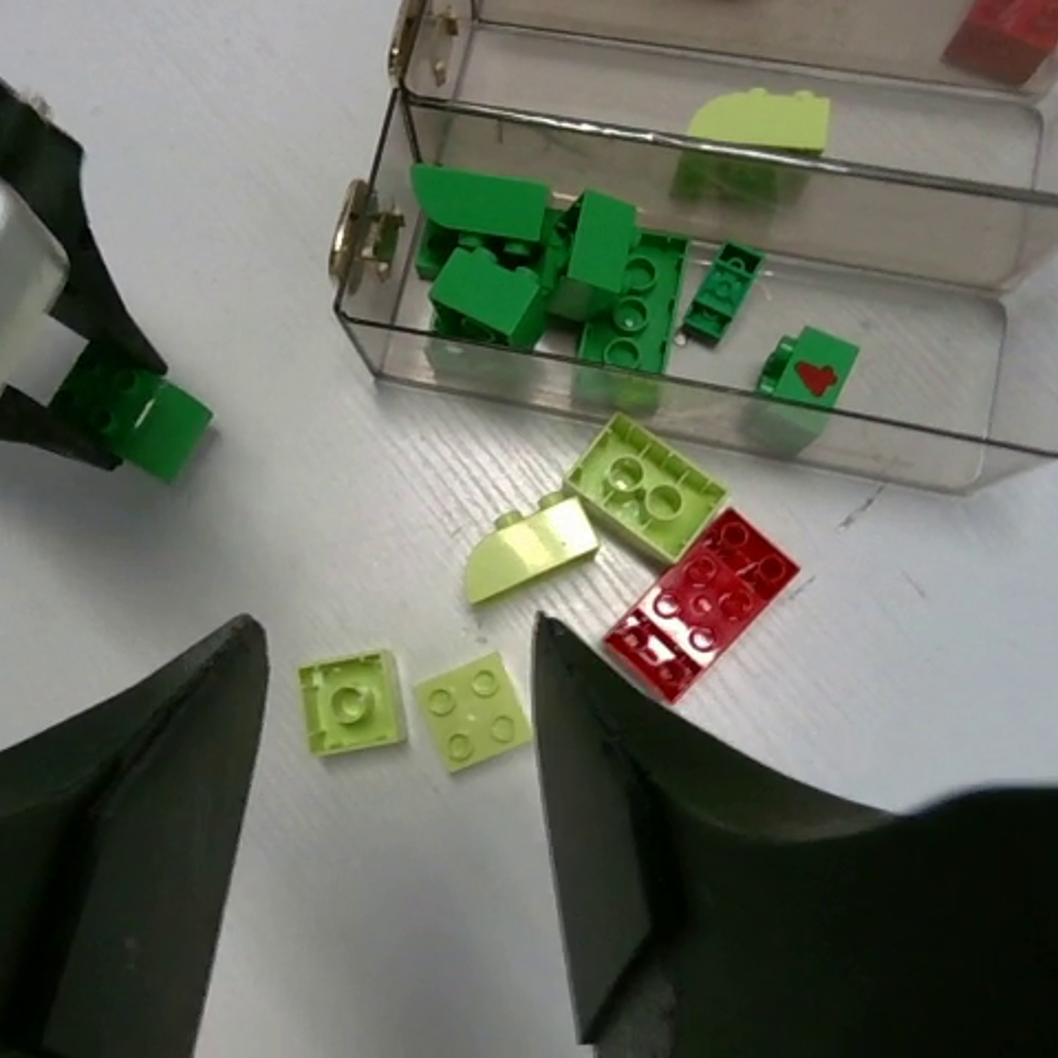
How far back from the lens is the dark green lego near (142,417) in mm? Answer in a sentence. Answer: The distance from the camera to the dark green lego near (142,417) is 303mm.
What is the length of the dark green lego near (142,417) at its widest or tallest, whichever is longer in mm? Answer in a sentence. Answer: At full length, the dark green lego near (142,417) measures close to 50mm.
need width of the dark green lego near (142,417)
(Unit: mm) Answer in a sentence. Answer: From the image, the width of the dark green lego near (142,417) is estimated at 30mm.
